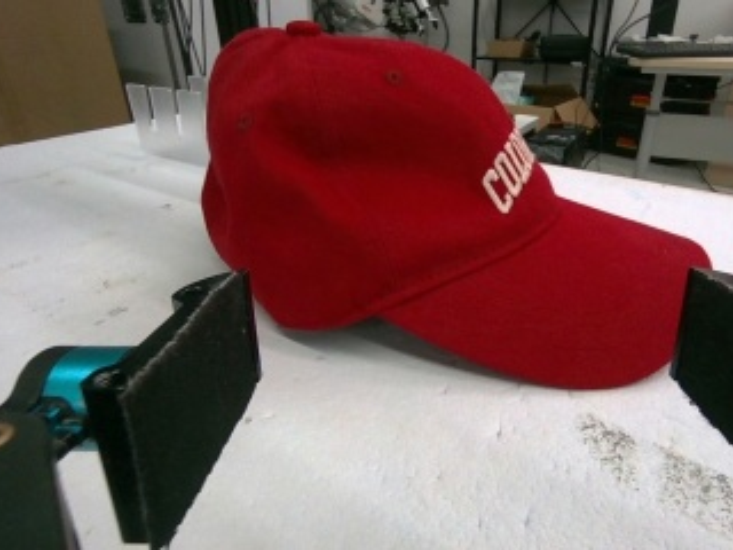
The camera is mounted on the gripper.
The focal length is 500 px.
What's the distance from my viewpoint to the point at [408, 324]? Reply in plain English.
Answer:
Relative to the camera, the point at [408, 324] sits at a depth of 20.0cm.
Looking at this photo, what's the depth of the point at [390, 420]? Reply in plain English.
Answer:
The point at [390, 420] is at a depth of 17.6cm.
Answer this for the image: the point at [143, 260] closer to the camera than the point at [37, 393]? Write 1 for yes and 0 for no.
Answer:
0
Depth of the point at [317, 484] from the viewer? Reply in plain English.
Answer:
The picture puts the point at [317, 484] at a depth of 15.5cm.
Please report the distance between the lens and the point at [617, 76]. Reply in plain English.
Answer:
The point at [617, 76] appears at a camera distance of 248.7cm.
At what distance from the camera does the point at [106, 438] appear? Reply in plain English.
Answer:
From the viewpoint of this photo, the point at [106, 438] is 6.7cm away.
